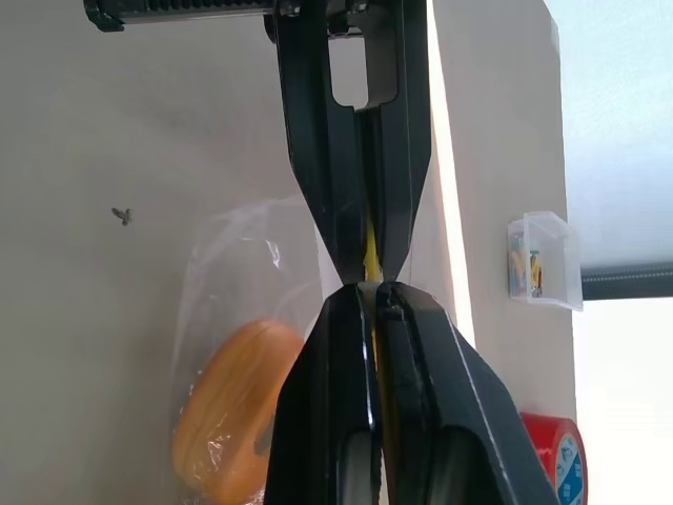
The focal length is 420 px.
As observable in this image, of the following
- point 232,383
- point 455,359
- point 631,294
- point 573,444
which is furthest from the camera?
point 631,294

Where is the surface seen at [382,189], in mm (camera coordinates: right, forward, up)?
(12, 100, 15)

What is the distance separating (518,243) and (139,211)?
0.414 m

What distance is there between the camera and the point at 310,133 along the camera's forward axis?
0.097m

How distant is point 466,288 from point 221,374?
281 millimetres

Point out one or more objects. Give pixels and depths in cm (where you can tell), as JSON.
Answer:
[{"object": "orange snack", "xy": [226, 404], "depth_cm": 17.8}, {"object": "clear plastic bag", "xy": [247, 317]}]

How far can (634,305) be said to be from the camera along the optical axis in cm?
77.7

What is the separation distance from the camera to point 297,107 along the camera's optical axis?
0.317ft

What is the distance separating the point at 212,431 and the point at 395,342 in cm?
13.6

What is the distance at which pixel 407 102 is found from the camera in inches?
3.95

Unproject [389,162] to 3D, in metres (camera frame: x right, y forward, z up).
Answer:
(0.014, 0.099, 0.021)

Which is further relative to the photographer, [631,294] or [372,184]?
[631,294]

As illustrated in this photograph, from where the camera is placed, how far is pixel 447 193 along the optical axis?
1.306ft

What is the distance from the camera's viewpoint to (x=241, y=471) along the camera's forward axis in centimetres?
17.3

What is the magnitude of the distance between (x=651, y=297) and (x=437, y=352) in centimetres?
90.1

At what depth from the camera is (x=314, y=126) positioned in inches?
3.82

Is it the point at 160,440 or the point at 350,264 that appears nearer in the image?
the point at 350,264

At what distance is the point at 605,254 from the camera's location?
840 millimetres
